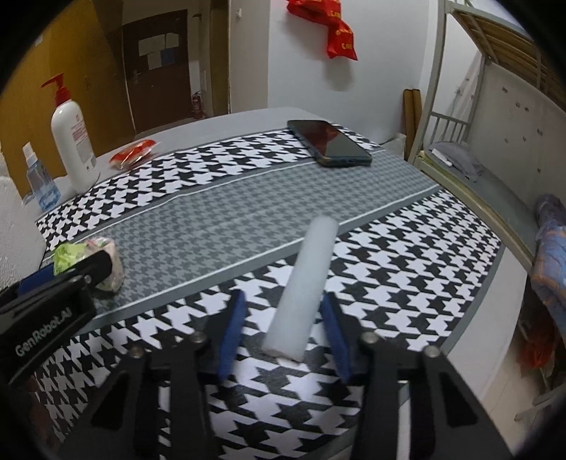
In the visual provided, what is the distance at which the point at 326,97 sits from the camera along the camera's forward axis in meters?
1.225

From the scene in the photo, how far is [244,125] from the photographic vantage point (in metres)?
0.359

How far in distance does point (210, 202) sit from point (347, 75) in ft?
5.116

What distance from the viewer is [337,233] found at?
0.172 m

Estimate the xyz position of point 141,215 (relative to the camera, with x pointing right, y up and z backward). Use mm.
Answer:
(-143, 26, -184)

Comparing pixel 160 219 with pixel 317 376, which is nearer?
pixel 317 376

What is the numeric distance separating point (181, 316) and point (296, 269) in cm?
8.0

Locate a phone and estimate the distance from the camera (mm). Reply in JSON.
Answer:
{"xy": [328, 142], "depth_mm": 277}

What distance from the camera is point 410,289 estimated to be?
0.137m

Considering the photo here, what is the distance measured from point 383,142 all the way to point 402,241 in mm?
2044

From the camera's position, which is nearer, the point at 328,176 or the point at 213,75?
the point at 328,176

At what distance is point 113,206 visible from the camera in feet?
0.638

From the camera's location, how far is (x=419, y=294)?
0.134 metres

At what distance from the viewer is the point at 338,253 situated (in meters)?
0.159

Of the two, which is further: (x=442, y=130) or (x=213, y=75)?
(x=213, y=75)

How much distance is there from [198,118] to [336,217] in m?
3.632

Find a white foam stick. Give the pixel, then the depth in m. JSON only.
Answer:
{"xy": [304, 287], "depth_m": 0.127}

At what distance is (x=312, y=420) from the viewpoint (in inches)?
3.22

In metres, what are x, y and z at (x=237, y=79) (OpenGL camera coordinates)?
(-0.363, 1.287, -1.349)
